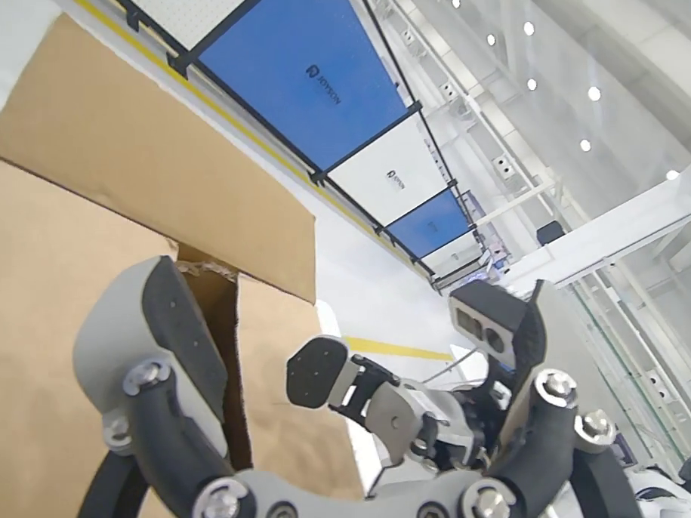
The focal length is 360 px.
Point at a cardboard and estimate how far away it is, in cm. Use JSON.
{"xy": [83, 120], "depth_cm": 21.9}
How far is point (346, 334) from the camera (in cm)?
234.2
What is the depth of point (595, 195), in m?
8.022
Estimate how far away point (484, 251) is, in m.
5.949
